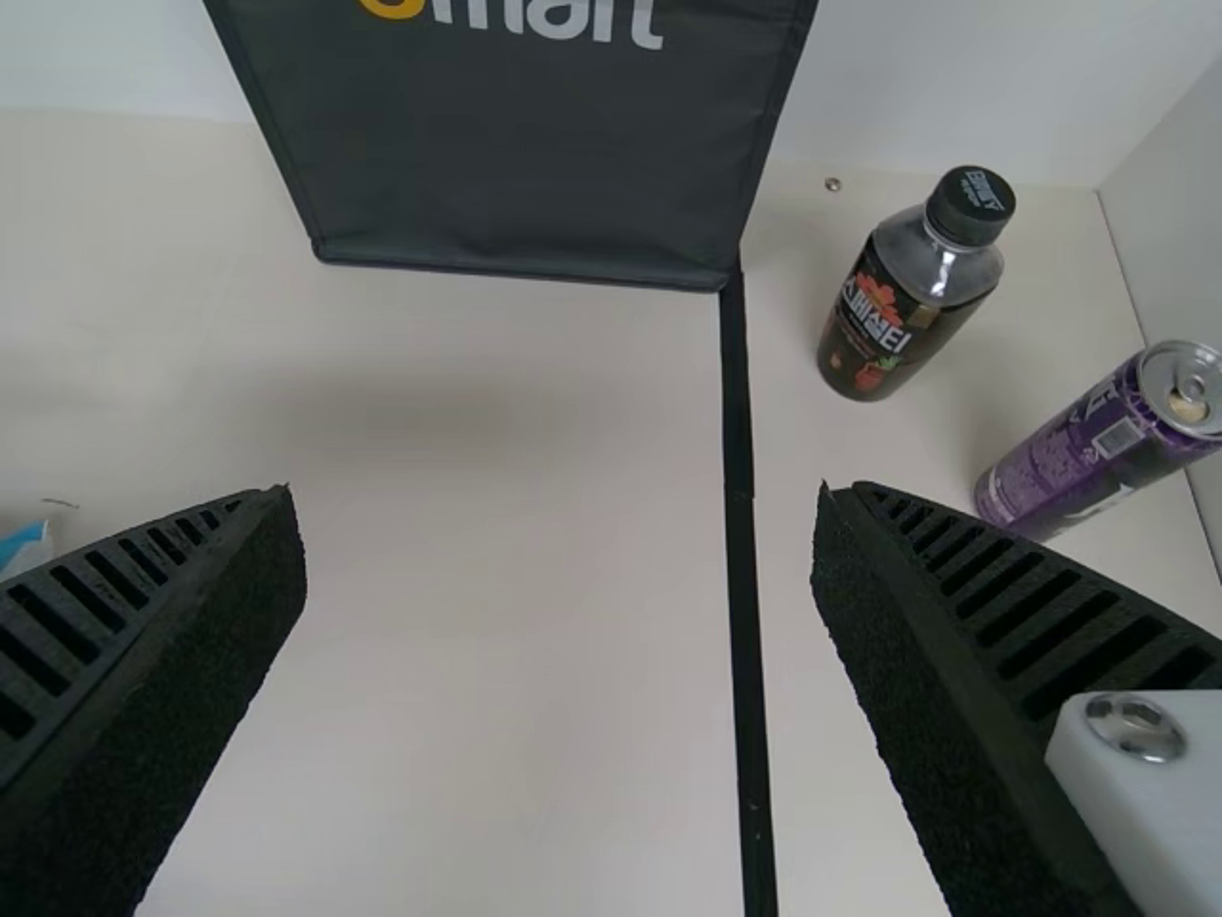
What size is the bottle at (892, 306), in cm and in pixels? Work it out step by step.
Real size ~ 16.3 cm
Edge pixels: (827, 379), (1004, 181)
Size in pixels = sqrt((1004 - 827)**2 + (379 - 181)**2) = 266 px
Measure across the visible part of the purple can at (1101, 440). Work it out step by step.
Real size ~ 5.5 cm
Edge pixels: (1080, 398), (1129, 493)
Size in pixels = sqrt((1129 - 1080)**2 + (493 - 398)**2) = 107 px
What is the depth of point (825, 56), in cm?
52.3
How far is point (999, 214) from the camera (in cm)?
37.2
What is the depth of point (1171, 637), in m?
0.073
